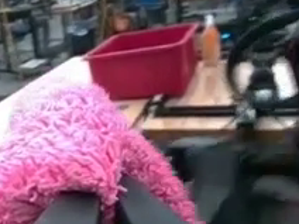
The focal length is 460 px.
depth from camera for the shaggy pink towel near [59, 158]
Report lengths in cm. 9.2cm
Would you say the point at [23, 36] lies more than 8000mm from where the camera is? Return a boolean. False
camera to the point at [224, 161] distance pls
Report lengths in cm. 23.4cm
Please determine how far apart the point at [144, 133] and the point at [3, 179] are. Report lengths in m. 1.584m
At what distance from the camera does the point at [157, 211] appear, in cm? 8.4cm
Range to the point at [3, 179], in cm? 9.2cm
